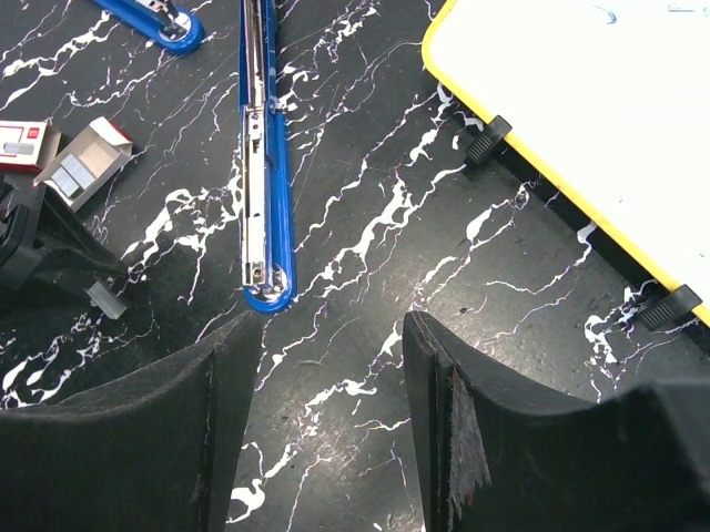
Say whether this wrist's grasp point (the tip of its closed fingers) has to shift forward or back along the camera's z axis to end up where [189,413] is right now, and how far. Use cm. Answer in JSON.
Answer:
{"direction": "back", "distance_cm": 6.6}

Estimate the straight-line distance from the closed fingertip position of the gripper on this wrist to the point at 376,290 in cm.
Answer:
15.6

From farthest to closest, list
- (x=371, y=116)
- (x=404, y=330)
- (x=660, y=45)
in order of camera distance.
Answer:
(x=371, y=116) > (x=660, y=45) > (x=404, y=330)

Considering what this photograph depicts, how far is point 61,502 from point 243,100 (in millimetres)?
317

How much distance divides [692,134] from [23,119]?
0.50 metres

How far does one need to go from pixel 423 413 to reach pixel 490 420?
0.05m

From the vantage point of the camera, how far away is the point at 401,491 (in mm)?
276

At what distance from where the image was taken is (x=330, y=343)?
0.30 meters

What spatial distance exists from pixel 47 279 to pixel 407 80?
0.954 ft

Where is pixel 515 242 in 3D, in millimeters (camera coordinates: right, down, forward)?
(109, -19, 297)

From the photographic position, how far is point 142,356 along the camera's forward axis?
31.7 centimetres

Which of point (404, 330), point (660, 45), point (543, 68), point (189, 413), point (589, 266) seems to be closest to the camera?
point (189, 413)

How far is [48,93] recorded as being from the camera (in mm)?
378

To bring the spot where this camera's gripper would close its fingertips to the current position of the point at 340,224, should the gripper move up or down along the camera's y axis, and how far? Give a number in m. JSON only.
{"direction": "up", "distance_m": 0.050}

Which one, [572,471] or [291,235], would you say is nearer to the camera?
[572,471]

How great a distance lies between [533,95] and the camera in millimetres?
271

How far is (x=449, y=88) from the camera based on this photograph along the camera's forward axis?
297 millimetres

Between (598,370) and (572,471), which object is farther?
(598,370)

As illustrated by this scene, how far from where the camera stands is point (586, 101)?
0.844ft

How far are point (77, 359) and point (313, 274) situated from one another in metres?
0.19

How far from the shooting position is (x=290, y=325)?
1.008 ft

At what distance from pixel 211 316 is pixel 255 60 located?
0.634 ft

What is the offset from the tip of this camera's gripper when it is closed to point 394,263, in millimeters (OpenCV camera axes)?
(35, -22, 157)

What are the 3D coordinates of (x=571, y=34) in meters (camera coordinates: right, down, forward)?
(0.127, -0.139, 0.254)

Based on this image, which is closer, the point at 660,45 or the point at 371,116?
the point at 660,45

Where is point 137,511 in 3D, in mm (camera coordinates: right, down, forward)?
(-34, 37, 67)

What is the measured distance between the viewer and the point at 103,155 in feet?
1.17
